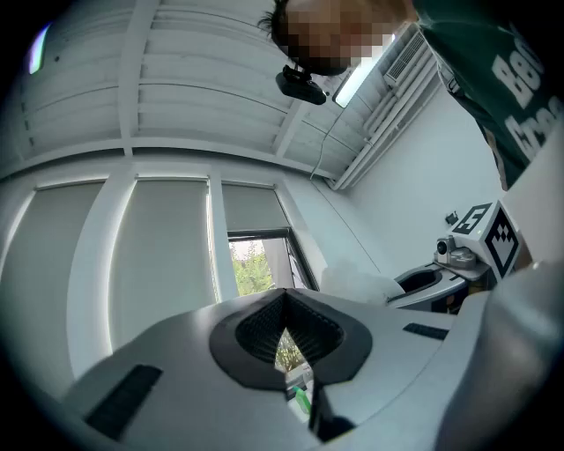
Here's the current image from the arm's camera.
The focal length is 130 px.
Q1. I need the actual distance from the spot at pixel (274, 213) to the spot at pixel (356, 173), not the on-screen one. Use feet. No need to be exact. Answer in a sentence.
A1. The spot at pixel (274, 213) and the spot at pixel (356, 173) are 5 feet apart.

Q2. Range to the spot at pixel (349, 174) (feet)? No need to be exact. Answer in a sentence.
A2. Measured from the camera, the spot at pixel (349, 174) is 7 feet away.

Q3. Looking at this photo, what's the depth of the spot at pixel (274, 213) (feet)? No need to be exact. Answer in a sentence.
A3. The spot at pixel (274, 213) lies at roughly 5 feet from the camera.

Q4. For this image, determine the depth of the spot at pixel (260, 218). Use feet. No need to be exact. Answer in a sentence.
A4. The z-distance from the camera to the spot at pixel (260, 218) is 4 feet.

